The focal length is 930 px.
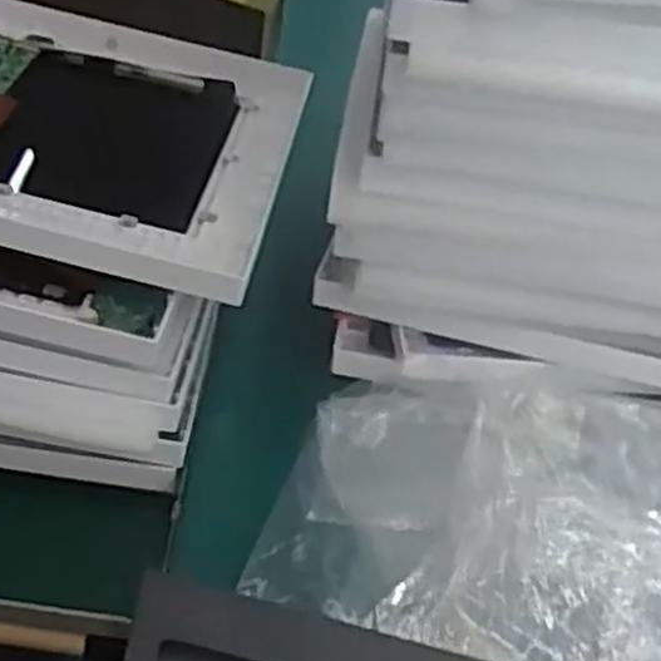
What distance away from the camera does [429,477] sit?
527 mm

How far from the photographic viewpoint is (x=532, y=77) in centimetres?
41.5

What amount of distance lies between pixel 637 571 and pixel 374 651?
151 mm

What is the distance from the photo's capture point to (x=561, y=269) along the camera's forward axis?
1.630ft

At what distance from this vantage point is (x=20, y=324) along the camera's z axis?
47.9cm

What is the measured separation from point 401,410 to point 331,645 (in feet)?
0.68

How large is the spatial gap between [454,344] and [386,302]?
0.177ft

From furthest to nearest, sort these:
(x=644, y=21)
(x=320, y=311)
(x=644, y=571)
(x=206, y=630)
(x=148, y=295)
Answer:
1. (x=320, y=311)
2. (x=148, y=295)
3. (x=644, y=571)
4. (x=644, y=21)
5. (x=206, y=630)

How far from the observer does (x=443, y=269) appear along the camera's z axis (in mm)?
512

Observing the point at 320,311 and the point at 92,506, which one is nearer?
the point at 92,506

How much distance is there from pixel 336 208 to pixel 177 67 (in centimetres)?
24.8

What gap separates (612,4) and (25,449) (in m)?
0.38

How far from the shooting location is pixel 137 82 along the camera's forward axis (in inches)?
25.33

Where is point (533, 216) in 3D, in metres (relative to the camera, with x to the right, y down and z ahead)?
(0.098, -0.056, 0.469)

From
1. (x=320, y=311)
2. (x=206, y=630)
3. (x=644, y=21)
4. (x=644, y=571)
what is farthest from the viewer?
(x=320, y=311)

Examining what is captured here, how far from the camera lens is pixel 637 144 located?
1.418 ft

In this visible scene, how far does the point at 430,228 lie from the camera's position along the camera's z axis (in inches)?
19.06

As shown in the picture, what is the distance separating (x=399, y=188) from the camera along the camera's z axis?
469 millimetres

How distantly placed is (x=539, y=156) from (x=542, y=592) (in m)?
0.20

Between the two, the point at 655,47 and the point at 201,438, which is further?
the point at 201,438

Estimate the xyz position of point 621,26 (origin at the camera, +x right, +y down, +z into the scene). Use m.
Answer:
(0.120, -0.126, 0.404)

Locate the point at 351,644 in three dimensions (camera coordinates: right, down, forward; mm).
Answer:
(8, 126, 374)
